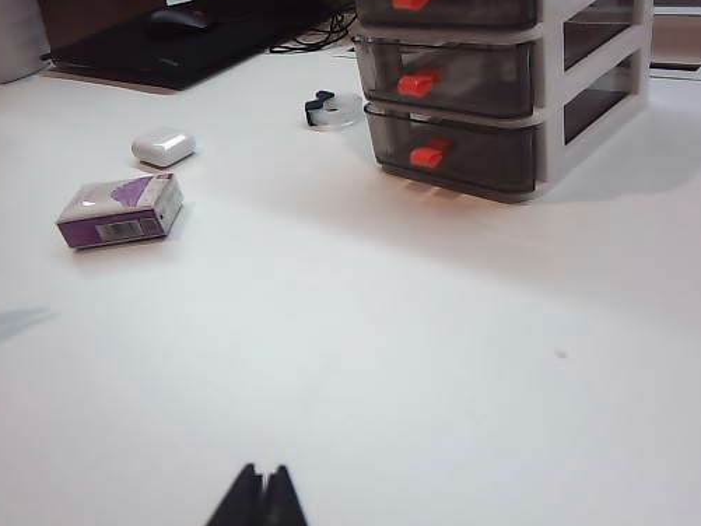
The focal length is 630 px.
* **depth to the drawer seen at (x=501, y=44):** 35.1 centimeters
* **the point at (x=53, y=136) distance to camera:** 68.9 centimeters
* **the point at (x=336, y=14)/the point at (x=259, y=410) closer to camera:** The point at (x=259, y=410)
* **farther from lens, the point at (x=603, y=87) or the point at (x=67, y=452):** The point at (x=603, y=87)
